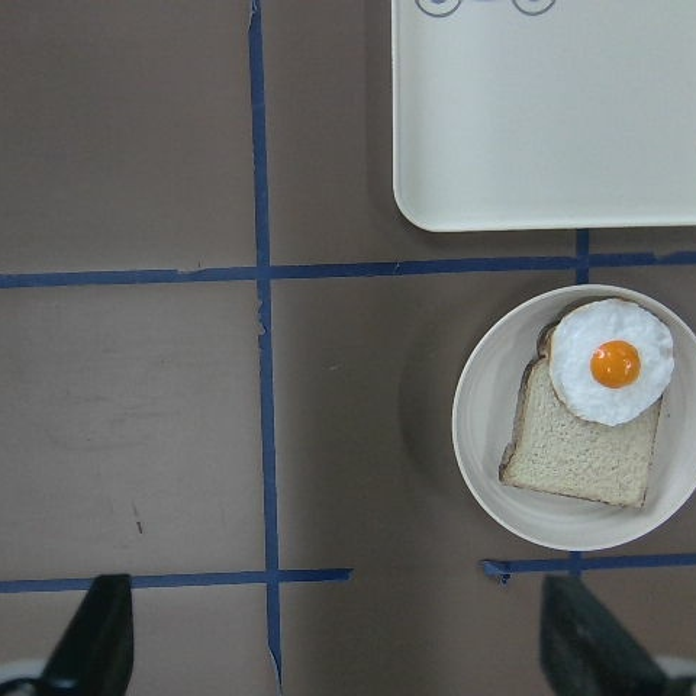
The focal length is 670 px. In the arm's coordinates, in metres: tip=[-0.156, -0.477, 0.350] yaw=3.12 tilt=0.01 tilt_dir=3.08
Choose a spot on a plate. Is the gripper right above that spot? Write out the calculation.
Plate: pixel (547, 521)
Going straight down, the gripper lands at: (290, 375)
Offset right in the picture ≈ 0.199 m
Offset up in the picture ≈ -0.115 m
Picture right, in the arm's axes = (cos(yaw), sin(yaw)) = (cos(3.12), sin(3.12)) = (-1.000, 0.022)
Picture up, in the arm's axes = (-sin(yaw), cos(yaw)) = (-0.022, -1.000)
Move = offset right · picture right + offset up · picture up = 0.199 · (-1.000, 0.022) + (-0.115) · (-0.022, -1.000) = (-0.196, 0.119) m
Target = tip + move = (-0.156, -0.477) + (-0.196, 0.119) = (-0.352, -0.358) m
Distance to move = √((-0.196)² + 0.119²) = 0.229 m
Lined up (within 0.02 m)? 0.229 ≥ 0.02, so no
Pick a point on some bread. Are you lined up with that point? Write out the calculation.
Bread: pixel (560, 453)
Going straight down, the gripper lands at: (290, 375)
Offset right in the picture ≈ 0.202 m
Offset up in the picture ≈ -0.059 m
Picture right, in the arm's axes = (cos(yaw), sin(yaw)) = (cos(3.12), sin(3.12)) = (-1.000, 0.022)
Picture up, in the arm's axes = (-sin(yaw), cos(yaw)) = (-0.022, -1.000)
Move = offset right · picture right + offset up · picture up = 0.202 · (-1.000, 0.022) + (-0.059) · (-0.022, -1.000) = (-0.201, 0.063) m
Target = tip + move = (-0.156, -0.477) + (-0.201, 0.063) = (-0.357, -0.414) m
Distance to move = √((-0.201)² + 0.063²) = 0.211 m
Lined up (within 0.02 m)? 0.211 ≥ 0.02, so no
